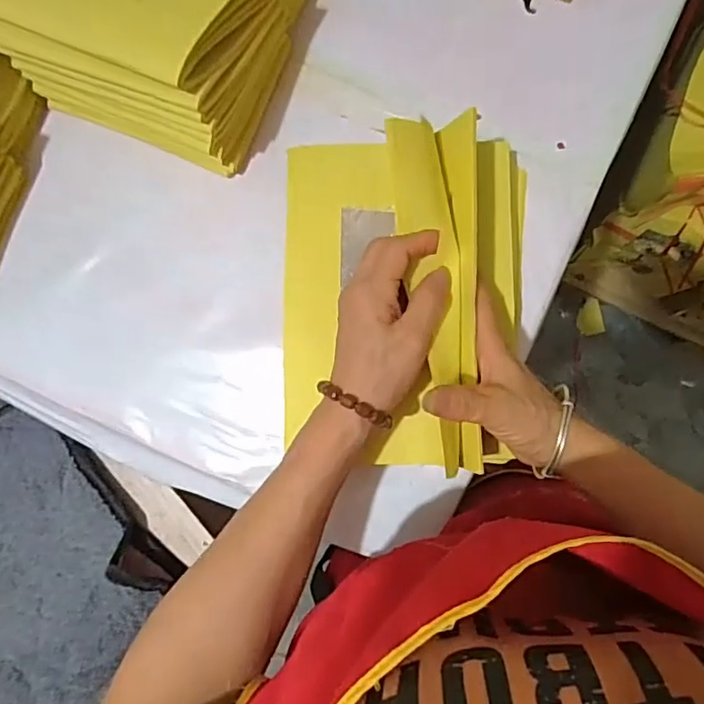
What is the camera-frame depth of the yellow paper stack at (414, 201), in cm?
39.1
